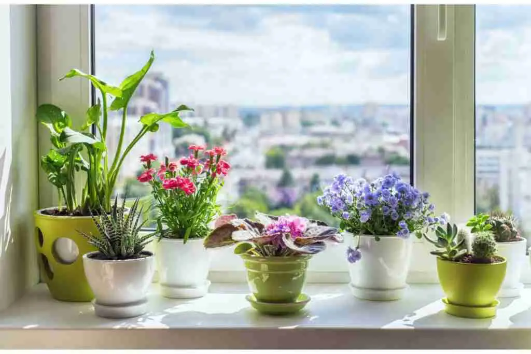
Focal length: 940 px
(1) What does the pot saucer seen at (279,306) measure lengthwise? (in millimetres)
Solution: roughly 105 mm
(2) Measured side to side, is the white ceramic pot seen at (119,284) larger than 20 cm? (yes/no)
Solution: no
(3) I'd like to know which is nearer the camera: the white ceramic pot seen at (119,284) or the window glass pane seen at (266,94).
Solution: the white ceramic pot
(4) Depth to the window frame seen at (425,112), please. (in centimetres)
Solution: roughly 189.3 cm
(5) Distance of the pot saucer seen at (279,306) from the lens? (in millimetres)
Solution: roughly 1678 mm
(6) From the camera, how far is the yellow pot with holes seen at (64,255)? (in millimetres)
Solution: roughly 1780 mm
